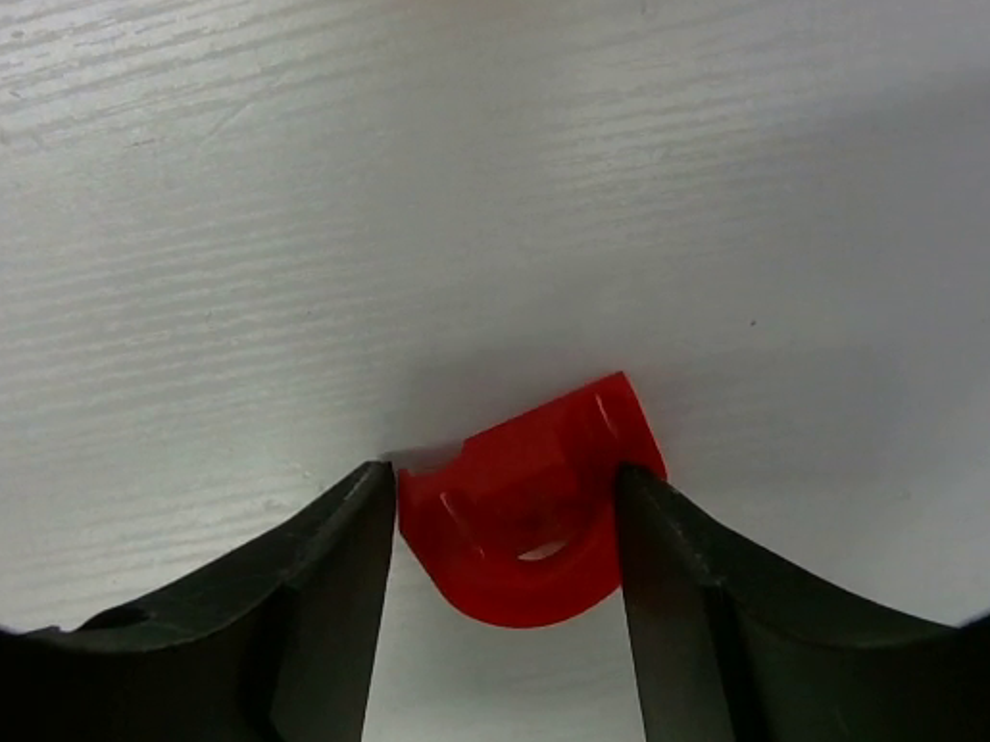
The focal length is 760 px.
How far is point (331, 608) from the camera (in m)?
0.100
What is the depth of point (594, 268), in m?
0.139
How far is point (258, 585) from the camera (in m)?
0.086
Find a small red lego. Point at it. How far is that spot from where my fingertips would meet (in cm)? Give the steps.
Where the fingertips would meet: at (501, 479), depth ~ 14.9 cm
Small red lego: at (529, 519), depth ~ 14.4 cm
Ahead = object depth - fingertip depth = 14.4 - 14.9 = -0.5 cm
Right of the fingertips ~ 0.5 cm
Down from the fingertips ~ 0.7 cm
Total distance = sqrt(ahead**2 + right**2 + down**2) = sqrt((-0.5)**2 + 0.5**2 + 0.7**2) = 1.0 cm
